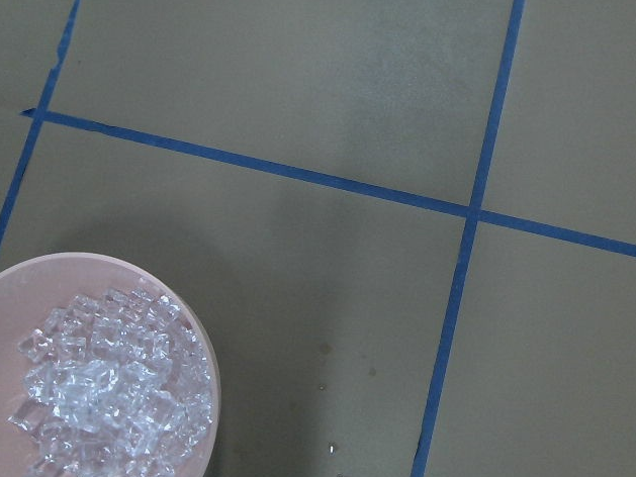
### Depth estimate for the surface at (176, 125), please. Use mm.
424 millimeters

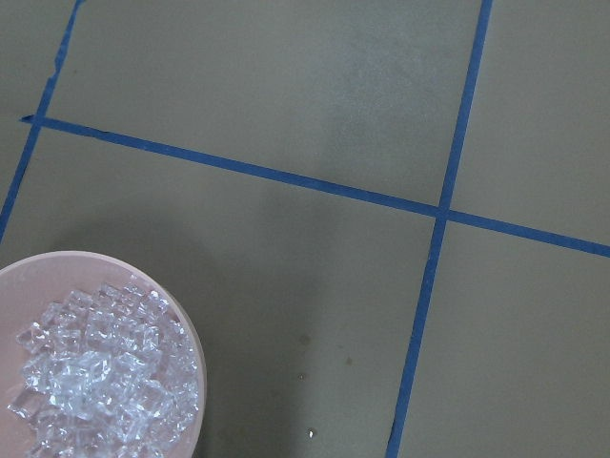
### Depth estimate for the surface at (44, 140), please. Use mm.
432 millimeters

